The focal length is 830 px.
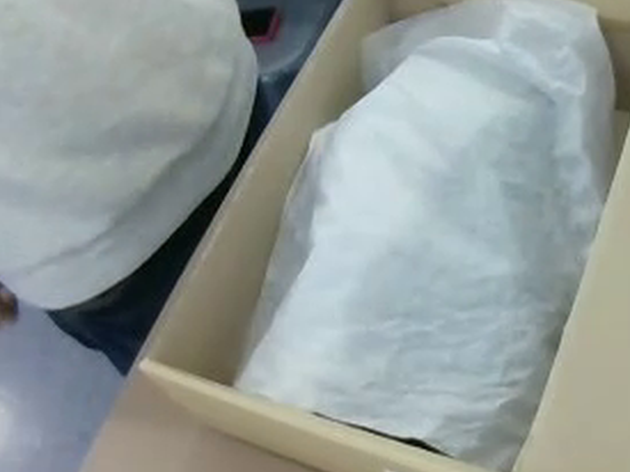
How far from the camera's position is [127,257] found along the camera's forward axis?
663 millimetres

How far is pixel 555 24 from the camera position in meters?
0.50

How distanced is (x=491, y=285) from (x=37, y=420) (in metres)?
1.51

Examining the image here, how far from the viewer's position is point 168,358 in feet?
1.55

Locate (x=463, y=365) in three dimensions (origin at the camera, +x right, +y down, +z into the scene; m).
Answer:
(0.077, 0.068, 0.428)

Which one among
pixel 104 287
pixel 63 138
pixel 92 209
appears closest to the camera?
pixel 63 138

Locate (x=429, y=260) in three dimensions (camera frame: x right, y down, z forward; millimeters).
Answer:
(62, 13, 451)

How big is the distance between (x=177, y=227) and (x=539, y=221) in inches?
13.27

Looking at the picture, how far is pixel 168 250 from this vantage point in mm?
717

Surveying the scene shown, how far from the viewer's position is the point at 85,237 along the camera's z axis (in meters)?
0.61

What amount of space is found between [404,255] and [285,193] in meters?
0.12

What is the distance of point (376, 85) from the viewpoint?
1.891 ft

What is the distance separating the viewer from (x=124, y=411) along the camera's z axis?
574 millimetres

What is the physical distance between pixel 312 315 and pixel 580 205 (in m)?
0.19

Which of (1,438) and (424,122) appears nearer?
(424,122)

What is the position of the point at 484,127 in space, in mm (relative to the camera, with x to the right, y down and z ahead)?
(103, -67, 501)

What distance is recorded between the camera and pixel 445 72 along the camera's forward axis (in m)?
0.52

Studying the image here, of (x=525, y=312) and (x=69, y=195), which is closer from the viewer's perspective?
(x=525, y=312)

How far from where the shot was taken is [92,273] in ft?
2.13

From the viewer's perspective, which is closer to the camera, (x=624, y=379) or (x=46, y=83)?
(x=624, y=379)

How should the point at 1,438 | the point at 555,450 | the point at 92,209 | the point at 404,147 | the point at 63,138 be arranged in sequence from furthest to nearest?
1. the point at 1,438
2. the point at 92,209
3. the point at 63,138
4. the point at 404,147
5. the point at 555,450

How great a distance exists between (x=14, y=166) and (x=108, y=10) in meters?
0.12

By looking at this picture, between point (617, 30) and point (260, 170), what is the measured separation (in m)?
0.26
